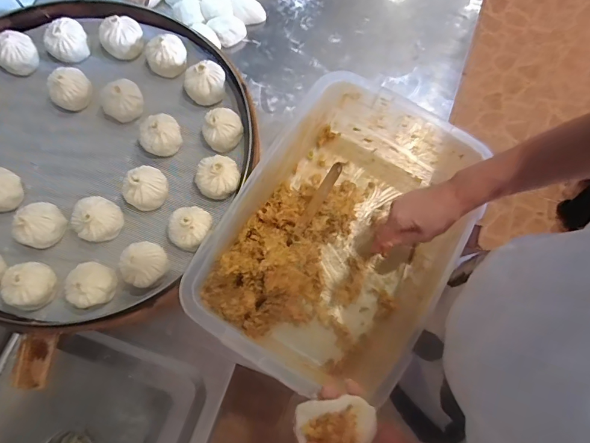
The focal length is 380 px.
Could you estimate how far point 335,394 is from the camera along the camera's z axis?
396mm

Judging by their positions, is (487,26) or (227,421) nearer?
(227,421)

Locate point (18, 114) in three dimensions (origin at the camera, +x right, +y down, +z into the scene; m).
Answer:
(-0.427, -0.165, 0.586)

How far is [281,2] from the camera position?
73.7cm

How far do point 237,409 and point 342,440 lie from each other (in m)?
1.037

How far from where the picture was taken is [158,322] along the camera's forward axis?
582 millimetres

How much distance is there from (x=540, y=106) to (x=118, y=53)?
5.450 feet

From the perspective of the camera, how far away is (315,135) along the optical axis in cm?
63.4

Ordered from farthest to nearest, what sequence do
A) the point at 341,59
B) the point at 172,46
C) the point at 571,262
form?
the point at 341,59 > the point at 172,46 > the point at 571,262

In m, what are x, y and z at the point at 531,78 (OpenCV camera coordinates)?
(1.022, -0.617, 1.638)

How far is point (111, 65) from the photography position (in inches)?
23.86

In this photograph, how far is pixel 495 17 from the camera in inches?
67.90

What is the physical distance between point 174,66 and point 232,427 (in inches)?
46.08

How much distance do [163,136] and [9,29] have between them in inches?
12.03

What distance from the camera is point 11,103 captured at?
1.935 feet

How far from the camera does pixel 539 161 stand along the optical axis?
0.429m

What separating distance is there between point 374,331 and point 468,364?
10.18 inches

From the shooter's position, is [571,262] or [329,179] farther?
[329,179]

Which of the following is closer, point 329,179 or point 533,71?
point 329,179

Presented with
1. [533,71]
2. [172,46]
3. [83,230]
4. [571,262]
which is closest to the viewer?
[571,262]

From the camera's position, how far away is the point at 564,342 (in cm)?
23.3

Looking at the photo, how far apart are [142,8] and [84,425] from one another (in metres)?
0.797

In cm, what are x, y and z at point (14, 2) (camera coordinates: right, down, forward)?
(-50.1, -39.1, 67.8)
